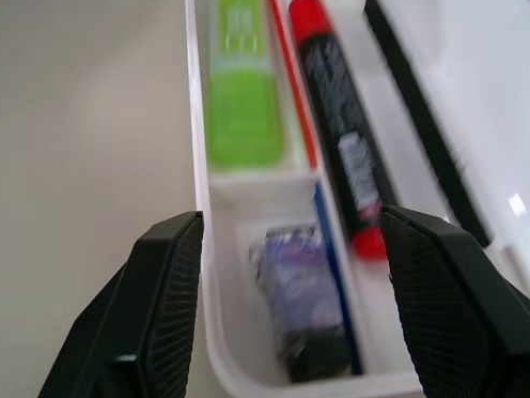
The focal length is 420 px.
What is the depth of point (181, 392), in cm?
7.6
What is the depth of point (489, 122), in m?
0.164
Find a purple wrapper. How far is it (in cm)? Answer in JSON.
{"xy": [298, 296], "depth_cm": 12.9}
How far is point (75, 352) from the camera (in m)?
0.062
